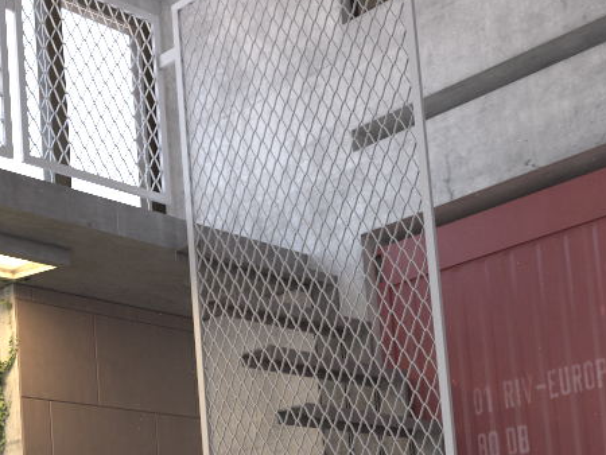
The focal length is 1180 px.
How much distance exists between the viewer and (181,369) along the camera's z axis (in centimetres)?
662

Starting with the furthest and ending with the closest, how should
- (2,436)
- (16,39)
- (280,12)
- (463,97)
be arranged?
(280,12) → (463,97) → (2,436) → (16,39)

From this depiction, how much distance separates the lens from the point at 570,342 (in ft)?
17.8

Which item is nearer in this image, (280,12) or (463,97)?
(463,97)

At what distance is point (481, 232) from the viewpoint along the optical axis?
585 centimetres

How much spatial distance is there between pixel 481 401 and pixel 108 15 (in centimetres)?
326

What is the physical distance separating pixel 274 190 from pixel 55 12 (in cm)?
157

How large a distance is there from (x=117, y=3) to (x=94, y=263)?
1193mm

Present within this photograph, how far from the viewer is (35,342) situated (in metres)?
5.92

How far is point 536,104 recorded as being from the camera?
18.6 ft

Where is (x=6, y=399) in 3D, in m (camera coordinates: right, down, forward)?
(-1.48, 0.83, 5.82)

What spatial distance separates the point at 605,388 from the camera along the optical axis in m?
5.25

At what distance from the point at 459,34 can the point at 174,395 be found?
2.36m

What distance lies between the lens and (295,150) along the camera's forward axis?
21.9 ft

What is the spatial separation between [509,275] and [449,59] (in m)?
1.10

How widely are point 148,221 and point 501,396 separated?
1843 millimetres

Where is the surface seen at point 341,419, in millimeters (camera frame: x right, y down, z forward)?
(169, 815, 5084)

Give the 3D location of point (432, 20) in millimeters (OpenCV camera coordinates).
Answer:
(631, -973, 6197)

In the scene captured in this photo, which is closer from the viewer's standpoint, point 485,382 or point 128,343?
point 485,382

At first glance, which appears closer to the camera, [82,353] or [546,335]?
[546,335]

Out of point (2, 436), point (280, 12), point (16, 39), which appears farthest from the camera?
point (280, 12)

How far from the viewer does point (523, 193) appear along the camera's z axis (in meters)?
5.87

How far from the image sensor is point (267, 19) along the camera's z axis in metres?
7.01
